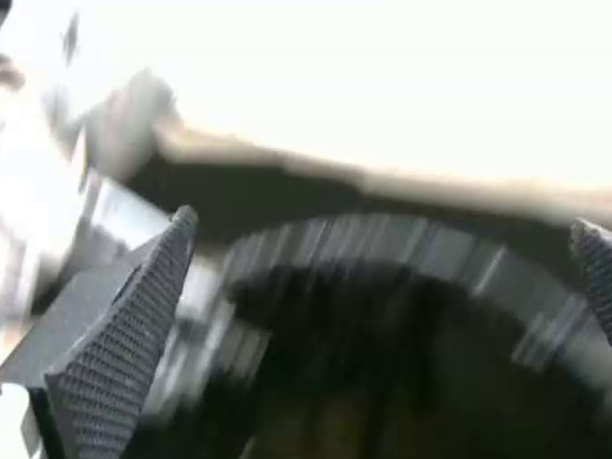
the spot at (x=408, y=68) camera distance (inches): 22
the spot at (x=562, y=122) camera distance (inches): 20
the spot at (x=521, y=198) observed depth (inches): 22
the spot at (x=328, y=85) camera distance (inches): 22
